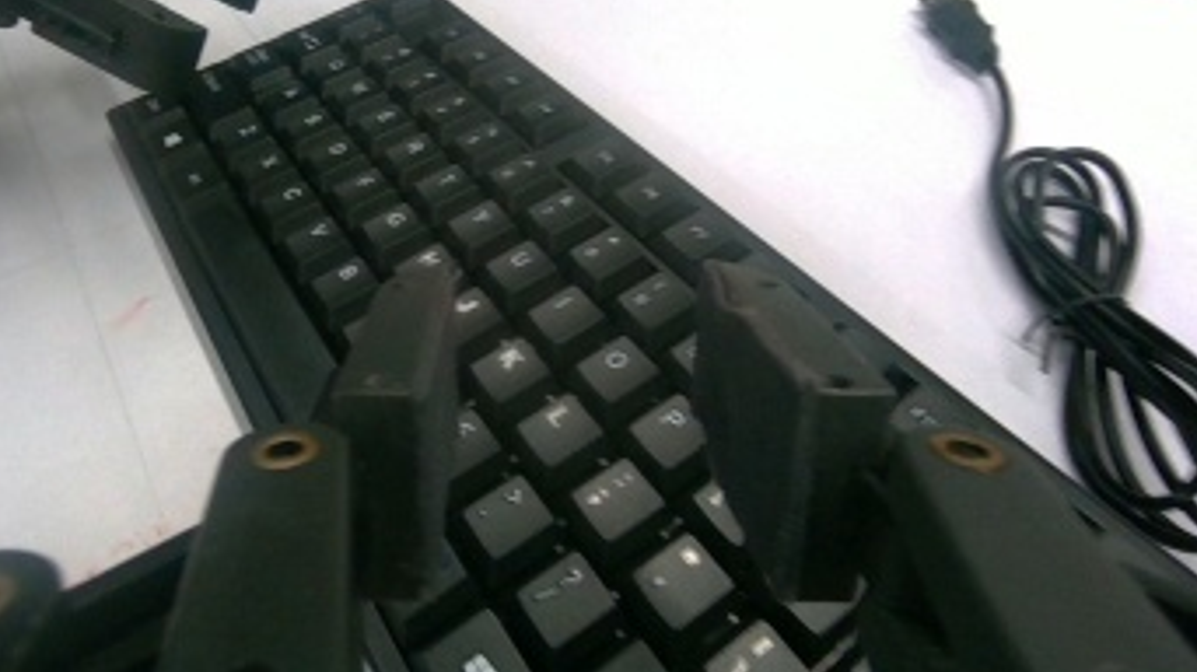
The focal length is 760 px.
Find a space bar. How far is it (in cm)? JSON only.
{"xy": [292, 362], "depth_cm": 18.0}
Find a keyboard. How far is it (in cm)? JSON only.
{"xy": [372, 152], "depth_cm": 22.9}
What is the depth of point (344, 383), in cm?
7.5
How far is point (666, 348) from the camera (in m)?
0.172
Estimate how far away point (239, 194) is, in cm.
22.7
